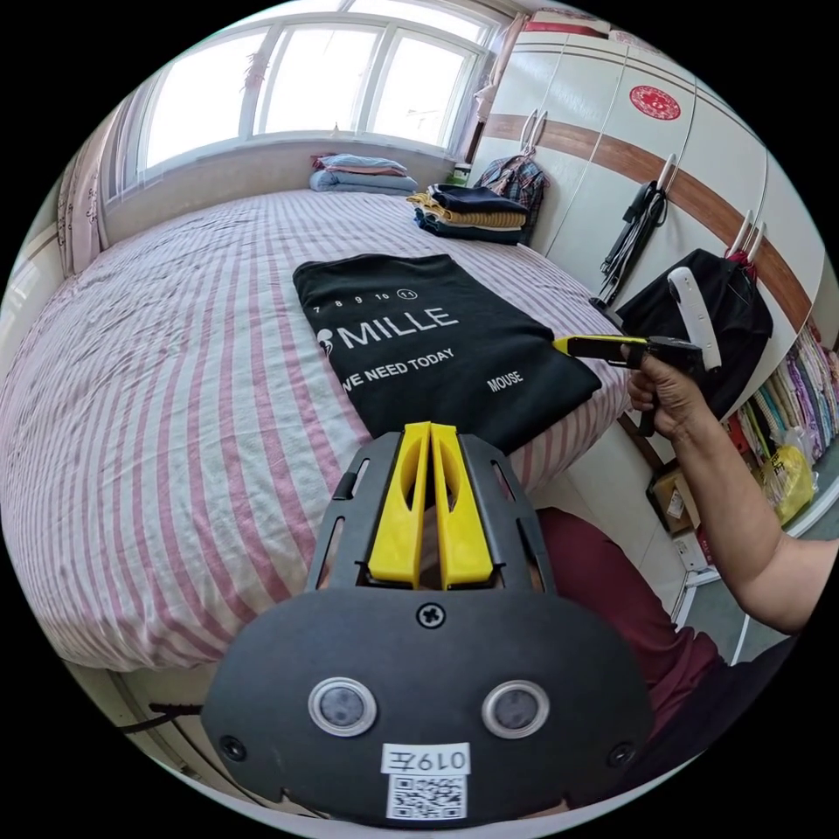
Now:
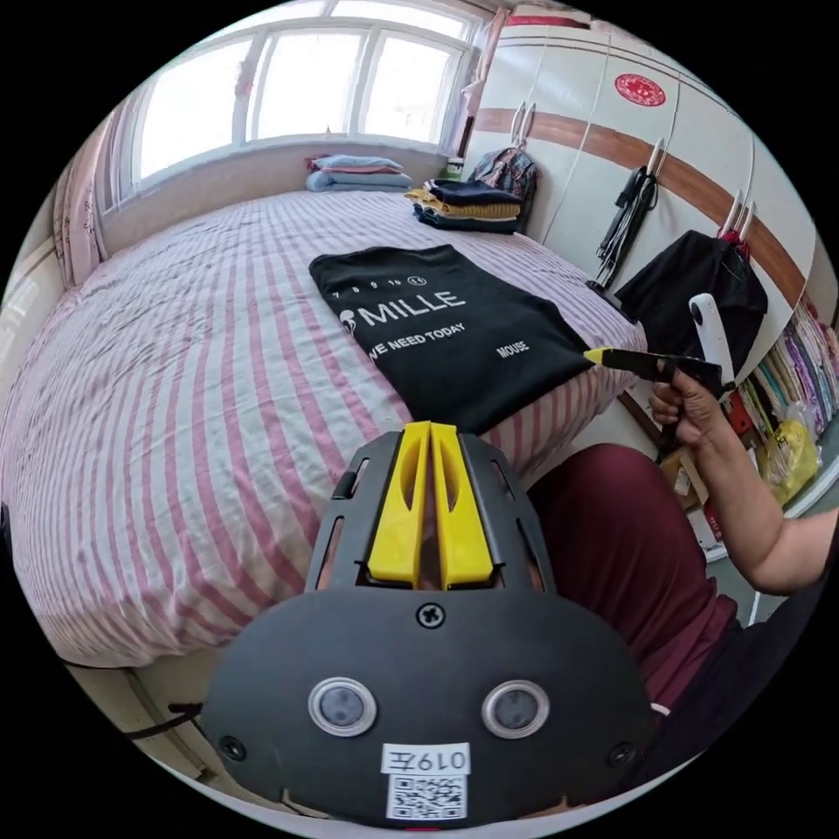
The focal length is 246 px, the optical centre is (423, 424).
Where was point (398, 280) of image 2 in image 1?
[386, 294]
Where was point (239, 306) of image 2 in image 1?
[217, 316]
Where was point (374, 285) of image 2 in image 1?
[359, 299]
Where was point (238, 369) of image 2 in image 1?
[205, 393]
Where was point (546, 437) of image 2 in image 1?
[537, 477]
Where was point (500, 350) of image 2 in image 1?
[491, 383]
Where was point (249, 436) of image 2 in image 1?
[209, 476]
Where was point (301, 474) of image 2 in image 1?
[259, 527]
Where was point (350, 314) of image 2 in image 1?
[328, 334]
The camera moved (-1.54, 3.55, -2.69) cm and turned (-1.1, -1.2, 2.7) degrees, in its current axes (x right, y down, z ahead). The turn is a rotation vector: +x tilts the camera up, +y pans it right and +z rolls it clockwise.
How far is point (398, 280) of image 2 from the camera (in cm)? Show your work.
Match in image 1: (386, 294)
Lens distortion: too large to triangulate
Depth by eye ~ 34.6 cm
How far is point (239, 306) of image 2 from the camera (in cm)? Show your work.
Match in image 1: (217, 316)
Lens distortion: too large to triangulate
Depth by eye ~ 28.9 cm
